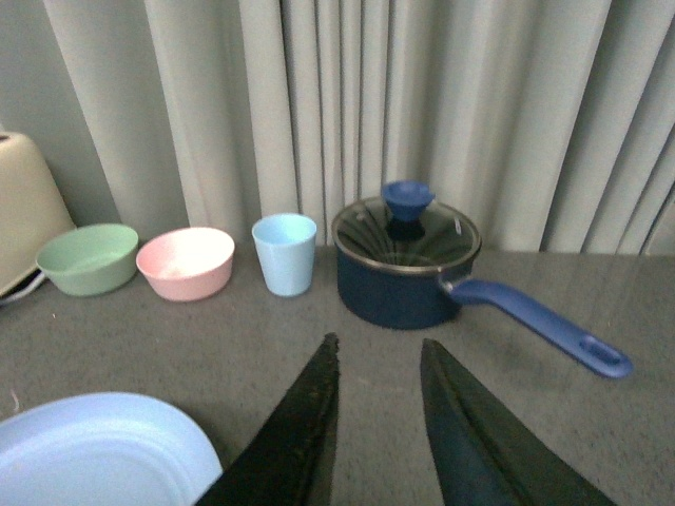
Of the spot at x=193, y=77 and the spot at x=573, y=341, the spot at x=573, y=341 is lower.
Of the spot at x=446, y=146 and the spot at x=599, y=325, the spot at x=599, y=325 is lower.
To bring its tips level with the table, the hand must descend 24.0 cm.
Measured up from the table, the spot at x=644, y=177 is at 12.7 cm.
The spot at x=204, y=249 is 2.5 cm above the table.
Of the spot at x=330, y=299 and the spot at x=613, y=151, the spot at x=330, y=299 is lower.
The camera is 31.1 cm above the table.
